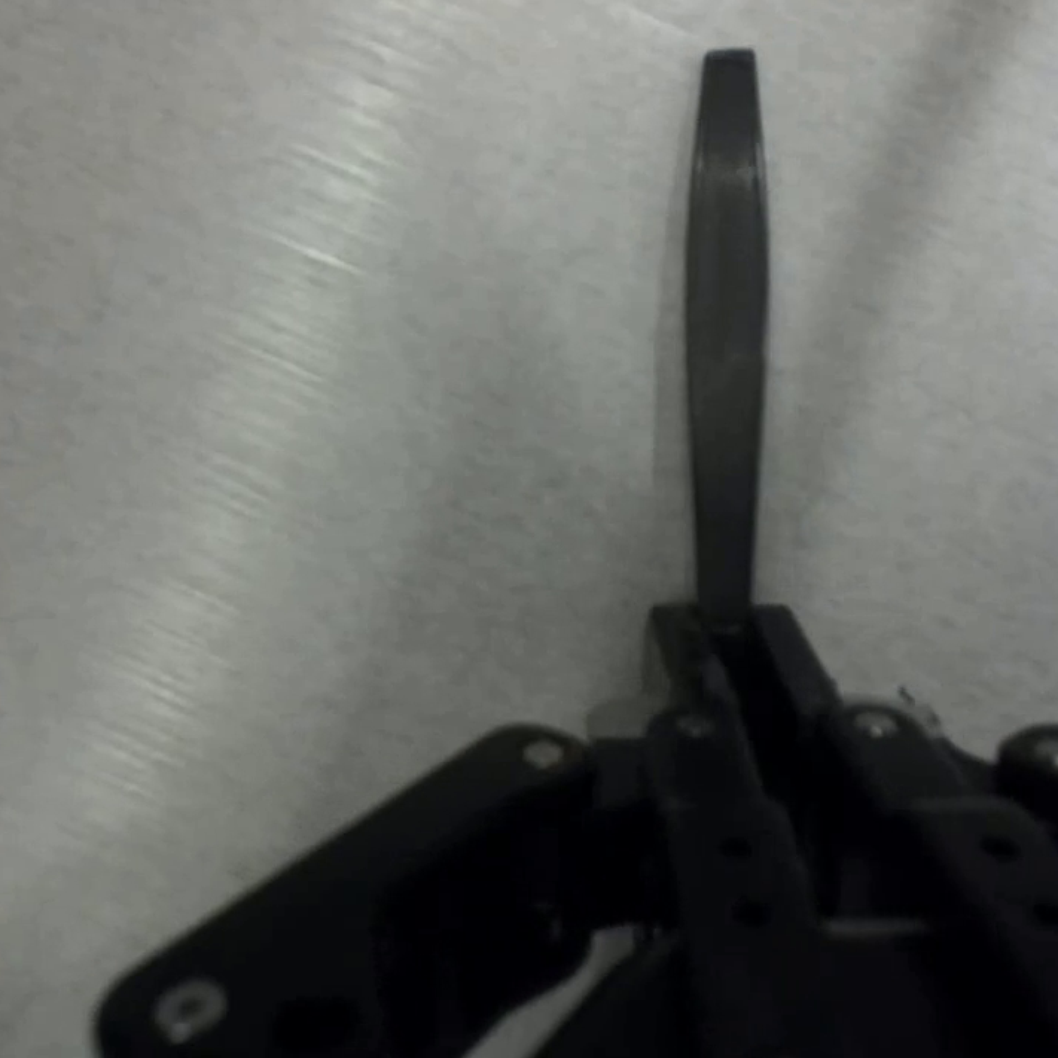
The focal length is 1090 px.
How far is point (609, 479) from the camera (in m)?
0.173
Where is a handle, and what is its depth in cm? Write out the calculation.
Position in the image: (728, 329)
Opposite edges: (685, 337), (767, 337)
Span in the image = 767 - 685 = 82 px
Real span ~ 1.2 cm
Distance from the camera = focal length * real span / span in the image = 1090 * 1.2 / 82 = 16.0 cm
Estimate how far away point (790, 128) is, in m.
0.165
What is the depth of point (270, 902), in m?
0.097
